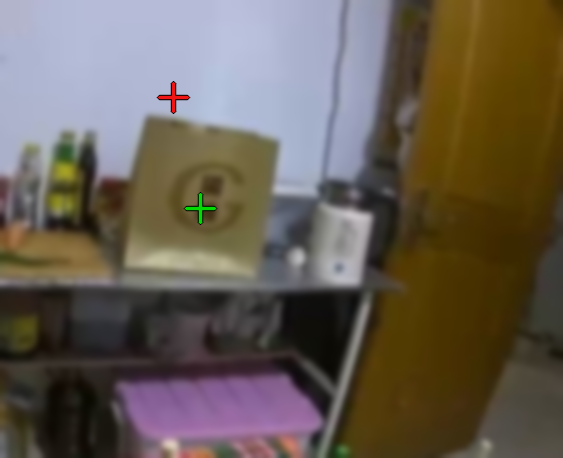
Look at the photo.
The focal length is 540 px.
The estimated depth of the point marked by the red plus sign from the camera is 4.8 feet.
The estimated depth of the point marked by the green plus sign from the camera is 3.6 feet.
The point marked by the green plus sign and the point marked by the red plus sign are 1.7 feet apart.
